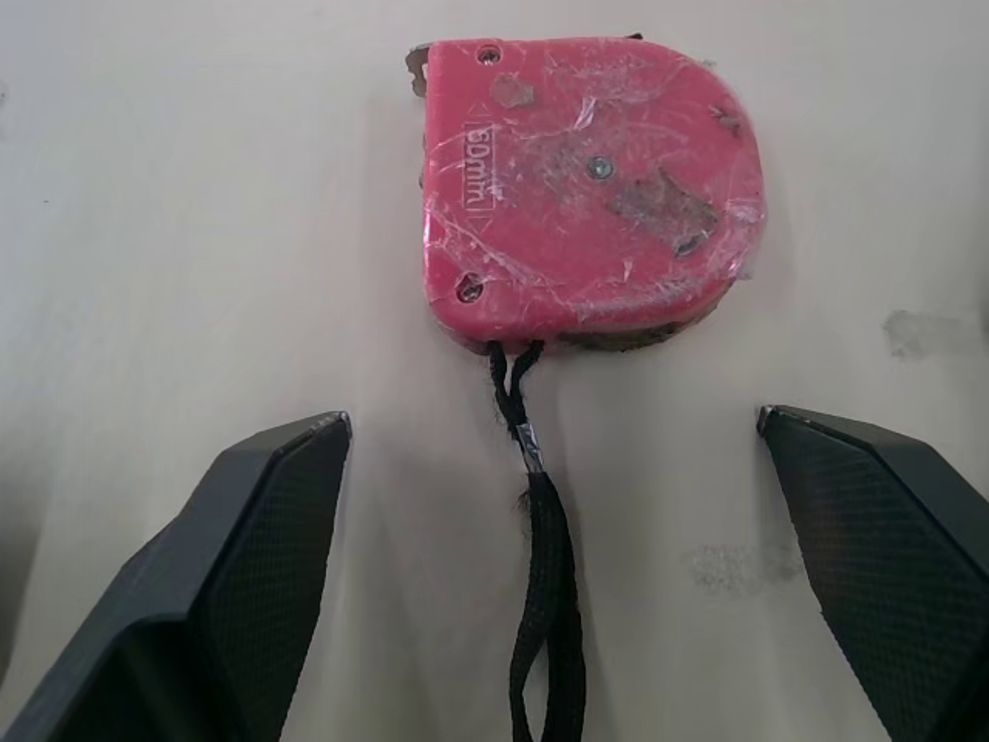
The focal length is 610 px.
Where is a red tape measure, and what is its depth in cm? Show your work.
Pixel: (587, 186)
Edge pixels: (424, 193), (764, 193)
Apparent span = 764 - 424 = 340 px
Physical span: about 5.8 cm
Distance from the camera = focal length * physical span / apparent span = 610 * 5.8 / 340 = 10.4 cm
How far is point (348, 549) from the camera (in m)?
0.099
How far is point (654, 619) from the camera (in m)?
0.094
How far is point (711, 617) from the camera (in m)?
0.094
